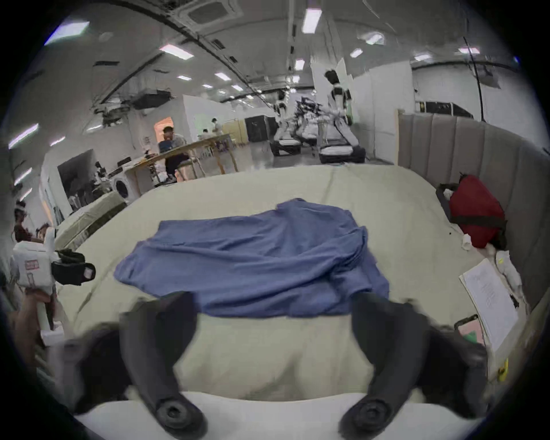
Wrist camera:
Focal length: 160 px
> Am I right that the spot at column 352, row 160 is closer to the camera than the spot at column 286, row 245, or not? (yes/no)
No.
> Need to know the nearer one: the spot at column 268, row 245 or the spot at column 136, row 192.
The spot at column 268, row 245.
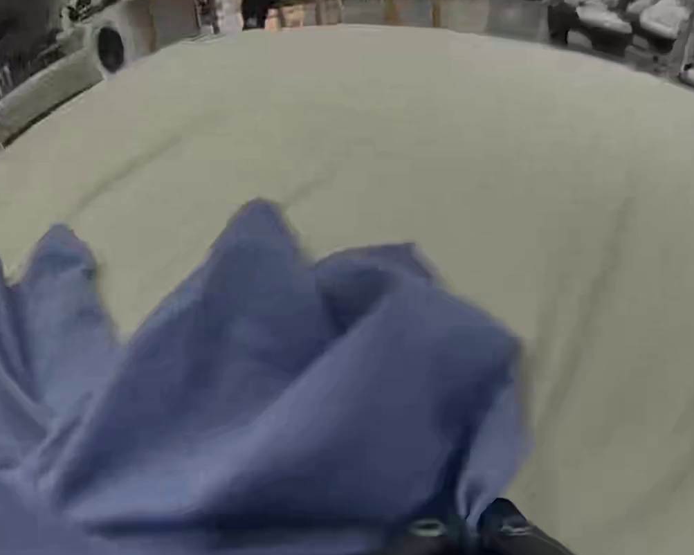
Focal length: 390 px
> Am I right that the spot at column 668, row 335 is closer to the camera than the spot at column 539, row 252, or not? (yes/no)
Yes.
> Need to know the nearer one: the spot at column 351, row 165 or the spot at column 665, row 244.
The spot at column 665, row 244.
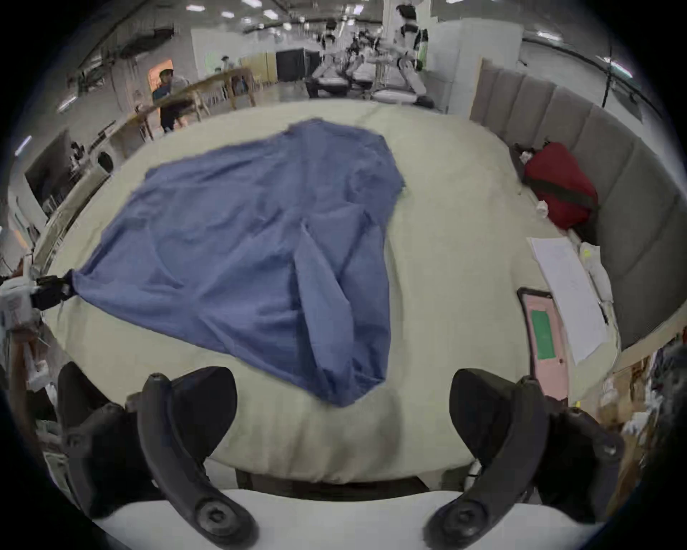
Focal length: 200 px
> Am I right that the spot at column 204, row 215 is closer to the camera than the spot at column 444, row 346, or not? (yes/no)
No.
> Need to know the nearer one: the spot at column 469, row 196 or the spot at column 483, row 328.
The spot at column 483, row 328.
